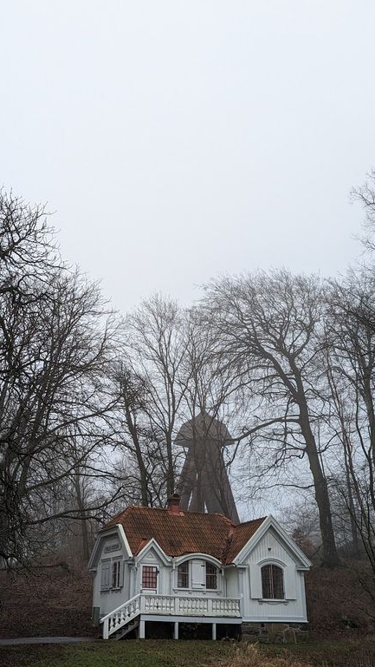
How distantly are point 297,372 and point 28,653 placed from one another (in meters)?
22.1

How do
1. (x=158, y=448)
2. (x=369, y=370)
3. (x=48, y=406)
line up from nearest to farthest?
(x=369, y=370), (x=48, y=406), (x=158, y=448)

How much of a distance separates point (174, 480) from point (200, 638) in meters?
13.9

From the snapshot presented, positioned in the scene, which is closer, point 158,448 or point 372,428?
point 372,428

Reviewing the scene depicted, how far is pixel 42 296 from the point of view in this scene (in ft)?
49.1

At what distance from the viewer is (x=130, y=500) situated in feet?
128

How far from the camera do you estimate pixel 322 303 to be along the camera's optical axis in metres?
36.1

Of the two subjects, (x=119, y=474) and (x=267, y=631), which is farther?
(x=119, y=474)

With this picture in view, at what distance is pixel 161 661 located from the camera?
18720 mm

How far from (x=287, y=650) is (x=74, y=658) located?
7.62 m

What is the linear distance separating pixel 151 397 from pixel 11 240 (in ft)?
81.5

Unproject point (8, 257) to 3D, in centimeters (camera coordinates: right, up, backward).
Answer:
(-395, 167, -1503)

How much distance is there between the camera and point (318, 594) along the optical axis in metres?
29.6

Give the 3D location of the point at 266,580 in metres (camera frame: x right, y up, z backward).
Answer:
(3.10, -9.70, -26.31)

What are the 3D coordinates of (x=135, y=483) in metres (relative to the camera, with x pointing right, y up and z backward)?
(-3.00, -8.66, -38.82)

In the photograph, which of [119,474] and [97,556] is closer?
[97,556]

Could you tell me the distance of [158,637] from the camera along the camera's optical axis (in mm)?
24311

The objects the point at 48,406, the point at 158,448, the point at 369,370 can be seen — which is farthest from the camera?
the point at 158,448

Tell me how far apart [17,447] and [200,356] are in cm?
2447

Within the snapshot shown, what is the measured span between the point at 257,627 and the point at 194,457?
14.8 m

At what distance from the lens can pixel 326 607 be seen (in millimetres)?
28166

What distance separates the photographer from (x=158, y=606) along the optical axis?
23.8 m

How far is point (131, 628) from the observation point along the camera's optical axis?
23.5m
